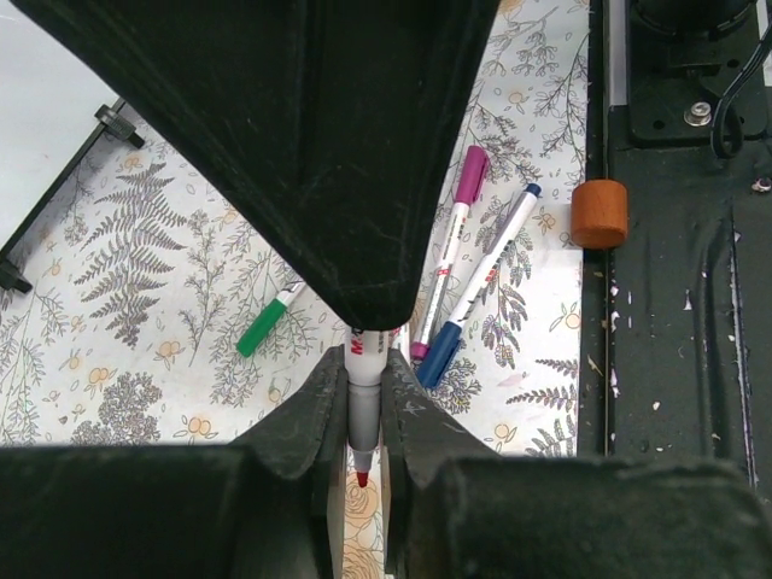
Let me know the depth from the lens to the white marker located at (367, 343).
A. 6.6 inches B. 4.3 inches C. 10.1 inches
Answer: B.
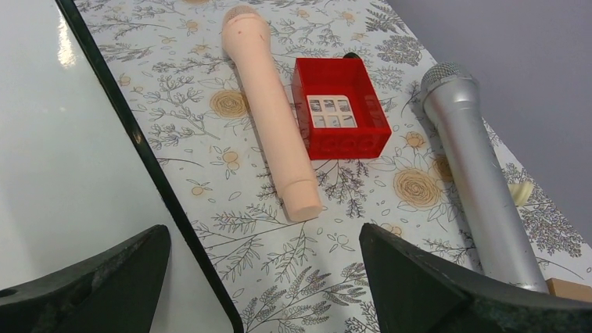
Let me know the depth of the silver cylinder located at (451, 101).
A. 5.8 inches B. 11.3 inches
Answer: B.
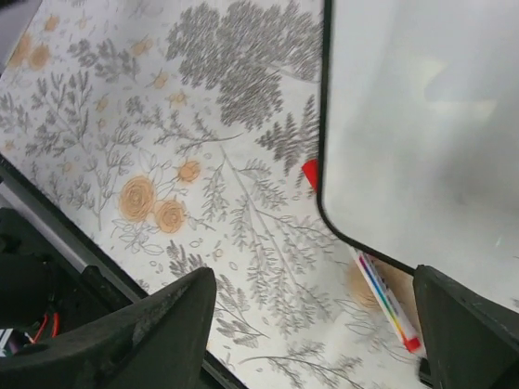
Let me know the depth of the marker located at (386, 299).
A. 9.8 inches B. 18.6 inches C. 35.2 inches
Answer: A.
